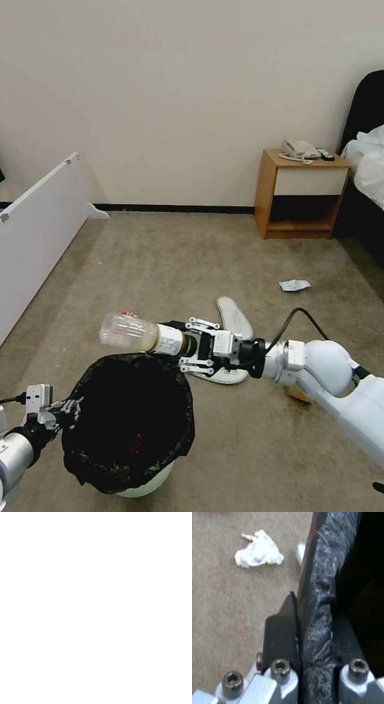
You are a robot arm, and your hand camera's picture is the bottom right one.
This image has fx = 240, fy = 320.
What depth would a depth sensor at the camera report for the crumpled tissue at (x=259, y=550)? Round it. Answer in a sentence.
Seen from the camera, the crumpled tissue at (x=259, y=550) lies at a depth of 55 centimetres.
What depth would a depth sensor at the camera report for the spot at (x=271, y=642)? Round it. Answer in a sentence.
Seen from the camera, the spot at (x=271, y=642) lies at a depth of 10 centimetres.
What depth would a depth sensor at the camera report for the spot at (x=264, y=609)? Round it. Answer in a sentence.
Seen from the camera, the spot at (x=264, y=609) lies at a depth of 50 centimetres.
What depth would a depth sensor at the camera report for the spot at (x=232, y=694)? Round it. Answer in a sentence.
Seen from the camera, the spot at (x=232, y=694) lies at a depth of 9 centimetres.
What depth would a depth sensor at the camera report for the spot at (x=253, y=598)? Round it. Answer in a sentence.
Seen from the camera, the spot at (x=253, y=598) lies at a depth of 51 centimetres.
